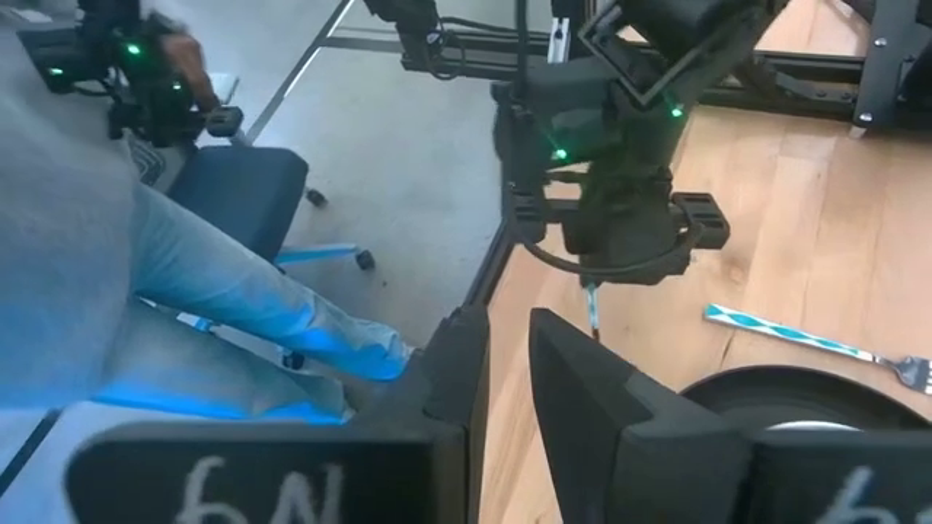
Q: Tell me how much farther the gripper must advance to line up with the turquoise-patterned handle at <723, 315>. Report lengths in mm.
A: 306
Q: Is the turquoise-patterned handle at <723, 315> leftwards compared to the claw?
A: no
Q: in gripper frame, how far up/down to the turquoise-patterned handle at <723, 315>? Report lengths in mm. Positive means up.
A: -150
